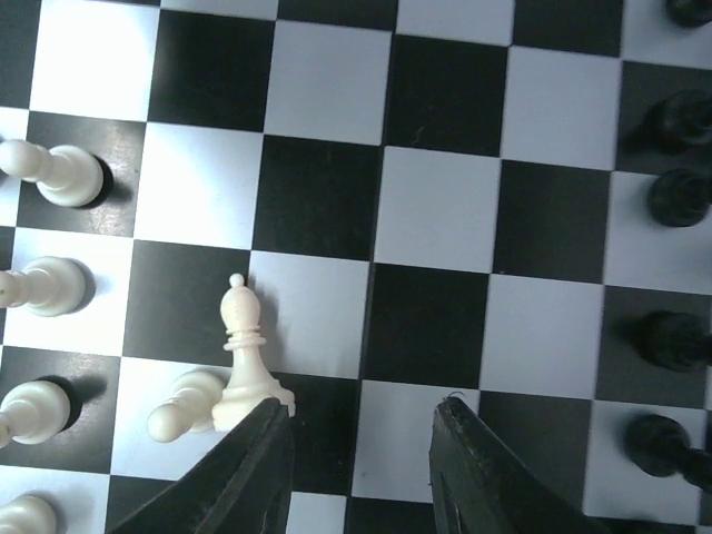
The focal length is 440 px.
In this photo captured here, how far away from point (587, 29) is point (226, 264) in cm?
11.9

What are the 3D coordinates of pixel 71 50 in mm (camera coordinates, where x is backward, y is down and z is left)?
(-116, -58, 77)

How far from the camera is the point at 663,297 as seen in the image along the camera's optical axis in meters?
0.12

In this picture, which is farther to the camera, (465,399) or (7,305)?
(465,399)

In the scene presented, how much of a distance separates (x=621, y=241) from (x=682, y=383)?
42 millimetres

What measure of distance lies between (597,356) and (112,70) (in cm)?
15.3

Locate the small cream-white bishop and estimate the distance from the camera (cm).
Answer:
(239,355), 10.6 cm

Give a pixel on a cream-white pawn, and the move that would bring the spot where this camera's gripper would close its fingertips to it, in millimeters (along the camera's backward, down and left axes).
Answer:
[178, 413], offset (0, -2, 40)

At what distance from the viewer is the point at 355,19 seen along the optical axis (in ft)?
0.39

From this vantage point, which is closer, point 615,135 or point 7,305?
point 7,305

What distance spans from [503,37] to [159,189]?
103 mm

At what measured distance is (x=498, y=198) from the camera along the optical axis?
0.12 metres

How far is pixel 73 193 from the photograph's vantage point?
0.11 meters

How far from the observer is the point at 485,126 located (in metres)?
0.12

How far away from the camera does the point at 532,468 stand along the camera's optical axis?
117 millimetres

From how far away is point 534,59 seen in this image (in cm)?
12.0

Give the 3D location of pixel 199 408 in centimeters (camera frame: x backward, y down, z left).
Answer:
(-10.5, 3.4, 3.8)

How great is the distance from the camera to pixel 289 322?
116 mm
